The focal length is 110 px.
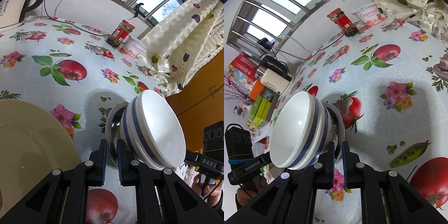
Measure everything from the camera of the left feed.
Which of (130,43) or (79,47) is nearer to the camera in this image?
(79,47)

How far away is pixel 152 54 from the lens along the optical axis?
0.562m

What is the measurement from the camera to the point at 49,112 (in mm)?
132

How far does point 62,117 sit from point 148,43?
25.99 inches

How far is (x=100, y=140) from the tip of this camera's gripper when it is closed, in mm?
35

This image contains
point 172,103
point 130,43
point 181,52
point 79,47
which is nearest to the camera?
point 79,47

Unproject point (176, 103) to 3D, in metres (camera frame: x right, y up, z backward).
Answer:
(0.657, 0.086, -0.929)

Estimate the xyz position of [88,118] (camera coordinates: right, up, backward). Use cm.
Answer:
(-3.8, -1.1, -16.6)

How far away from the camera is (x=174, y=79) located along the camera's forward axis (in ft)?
2.016

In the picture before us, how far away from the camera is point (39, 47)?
171 mm

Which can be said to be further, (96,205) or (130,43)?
(130,43)

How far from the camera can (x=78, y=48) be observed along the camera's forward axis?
0.830ft

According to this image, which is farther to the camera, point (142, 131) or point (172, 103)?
point (172, 103)

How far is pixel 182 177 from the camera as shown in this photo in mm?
250

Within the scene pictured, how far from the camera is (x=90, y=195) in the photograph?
10.8 cm

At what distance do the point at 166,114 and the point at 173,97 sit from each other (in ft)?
3.194

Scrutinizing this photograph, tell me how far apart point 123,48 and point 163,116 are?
440mm

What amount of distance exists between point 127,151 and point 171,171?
4.5 centimetres

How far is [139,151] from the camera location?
10.0 cm

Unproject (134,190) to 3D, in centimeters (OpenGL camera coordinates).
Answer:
(4.0, -13.6, -14.4)

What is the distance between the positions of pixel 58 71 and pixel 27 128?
0.436 ft

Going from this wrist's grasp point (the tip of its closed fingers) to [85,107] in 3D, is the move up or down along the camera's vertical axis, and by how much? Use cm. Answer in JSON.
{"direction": "up", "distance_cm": 4.7}

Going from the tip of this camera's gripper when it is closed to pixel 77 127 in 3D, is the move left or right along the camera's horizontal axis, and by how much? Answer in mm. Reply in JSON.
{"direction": "left", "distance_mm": 48}

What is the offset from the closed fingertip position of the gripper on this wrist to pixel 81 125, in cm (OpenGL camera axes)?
(-4.3, 2.0, -2.5)

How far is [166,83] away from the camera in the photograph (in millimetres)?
624

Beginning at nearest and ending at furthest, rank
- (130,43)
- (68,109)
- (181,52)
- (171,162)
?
1. (171,162)
2. (68,109)
3. (130,43)
4. (181,52)

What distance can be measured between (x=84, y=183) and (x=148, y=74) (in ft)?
1.653
